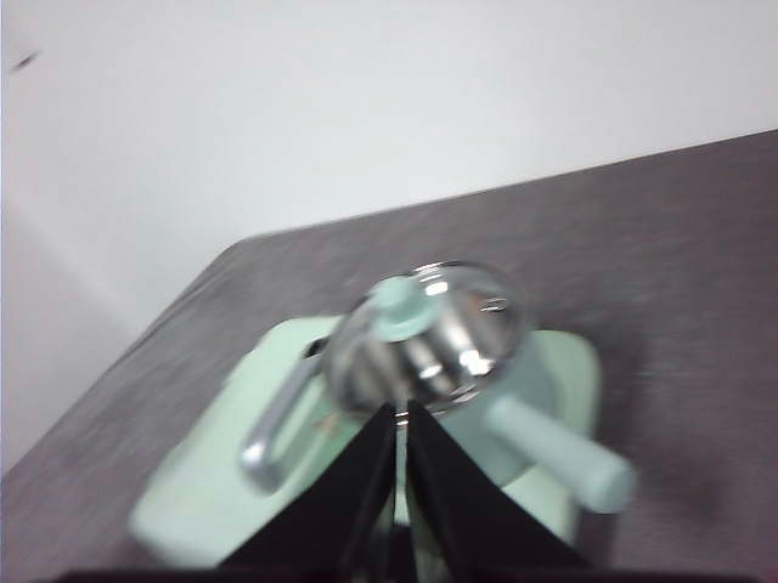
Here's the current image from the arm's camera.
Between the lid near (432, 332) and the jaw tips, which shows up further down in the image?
the jaw tips
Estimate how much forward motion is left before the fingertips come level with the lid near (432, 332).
approx. 23.6 cm
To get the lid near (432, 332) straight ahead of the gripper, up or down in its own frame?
down
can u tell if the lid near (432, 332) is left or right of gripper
right
